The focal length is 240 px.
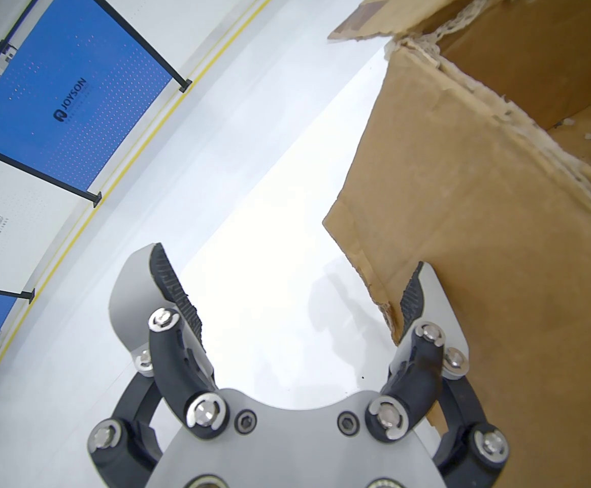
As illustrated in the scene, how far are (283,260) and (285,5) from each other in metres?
2.560

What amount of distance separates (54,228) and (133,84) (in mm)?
1606

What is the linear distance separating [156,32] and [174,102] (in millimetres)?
533

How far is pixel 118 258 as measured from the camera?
1.787m

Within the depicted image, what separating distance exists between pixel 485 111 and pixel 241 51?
2.501m

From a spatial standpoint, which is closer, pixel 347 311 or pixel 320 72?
pixel 347 311

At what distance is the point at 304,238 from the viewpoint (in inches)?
11.38

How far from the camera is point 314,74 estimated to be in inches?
57.67

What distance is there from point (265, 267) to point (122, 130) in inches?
104.08

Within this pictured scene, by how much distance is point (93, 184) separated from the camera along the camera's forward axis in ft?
7.398

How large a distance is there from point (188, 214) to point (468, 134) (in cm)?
167.2

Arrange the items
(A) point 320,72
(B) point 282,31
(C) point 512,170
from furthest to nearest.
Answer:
(B) point 282,31 > (A) point 320,72 > (C) point 512,170

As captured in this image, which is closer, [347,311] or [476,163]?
[476,163]

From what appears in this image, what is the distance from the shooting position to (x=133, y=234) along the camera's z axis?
180.2cm

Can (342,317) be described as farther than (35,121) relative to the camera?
No

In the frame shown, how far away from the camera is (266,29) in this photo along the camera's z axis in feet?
6.316

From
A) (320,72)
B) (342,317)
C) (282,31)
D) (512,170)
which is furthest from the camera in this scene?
(282,31)

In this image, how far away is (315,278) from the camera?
26.4 centimetres

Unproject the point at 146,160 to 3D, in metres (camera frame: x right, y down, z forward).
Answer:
(-1.301, -0.726, 2.094)

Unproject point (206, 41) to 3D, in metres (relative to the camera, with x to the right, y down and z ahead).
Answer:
(-0.808, -1.834, 2.165)

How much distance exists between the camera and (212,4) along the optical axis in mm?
2036

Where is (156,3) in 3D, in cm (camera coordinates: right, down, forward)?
(-110.6, -191.6, 182.5)

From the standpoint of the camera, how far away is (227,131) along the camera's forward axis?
1.673 m
